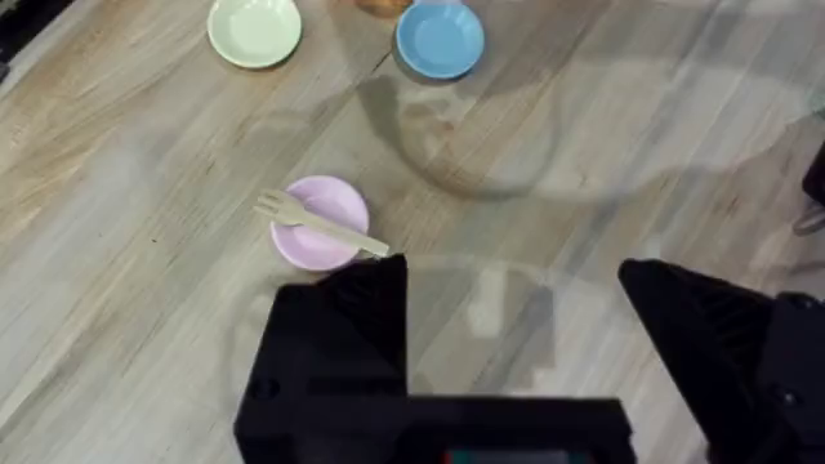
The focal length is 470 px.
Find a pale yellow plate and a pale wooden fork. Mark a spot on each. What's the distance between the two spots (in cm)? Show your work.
Pale yellow plate: pixel (253, 26), depth ≈ 41.6 cm
Pale wooden fork: pixel (279, 205), depth ≈ 37.9 cm
Gap in the image plane ≈ 16.4 cm
Depth gap = 41.6 - 37.9 = 3.7 cm
Total distance = √(gap in the image plane² + depth gap²) = √(16.4² + 3.7²) = 16.8 cm
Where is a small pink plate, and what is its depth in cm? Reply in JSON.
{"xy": [328, 195], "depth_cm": 39.2}
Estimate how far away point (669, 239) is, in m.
0.418
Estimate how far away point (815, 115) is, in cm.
45.2
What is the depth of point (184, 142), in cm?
39.6
